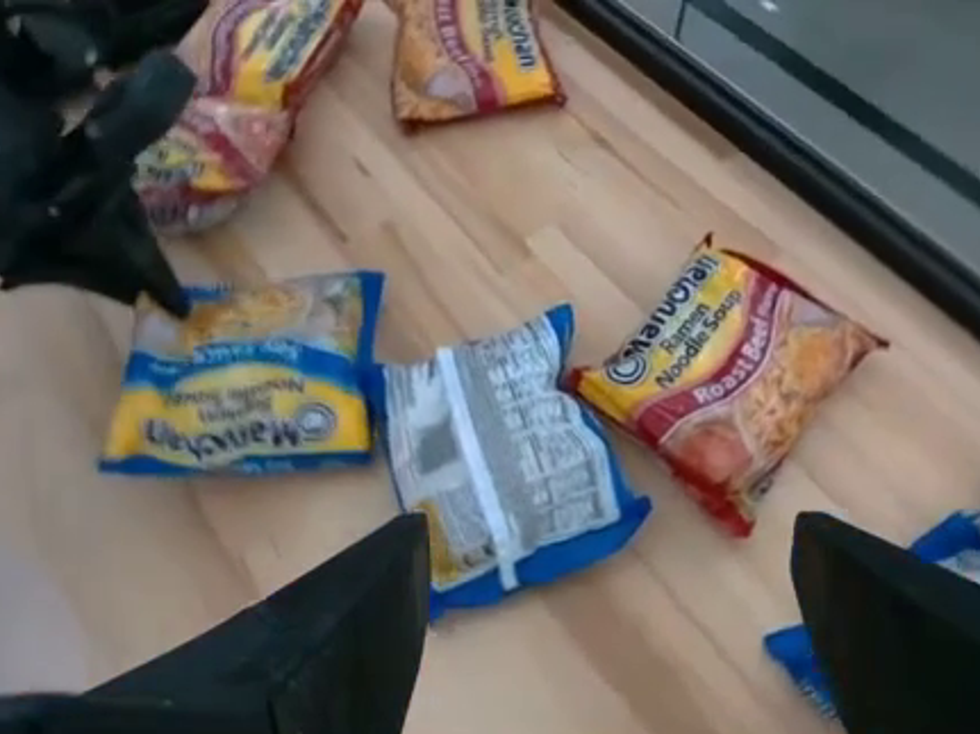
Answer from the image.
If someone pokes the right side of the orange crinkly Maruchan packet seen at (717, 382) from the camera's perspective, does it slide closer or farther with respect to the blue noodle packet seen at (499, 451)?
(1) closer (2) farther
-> 1
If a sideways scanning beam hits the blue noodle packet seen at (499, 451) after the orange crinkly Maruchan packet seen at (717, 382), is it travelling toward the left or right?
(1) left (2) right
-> 1
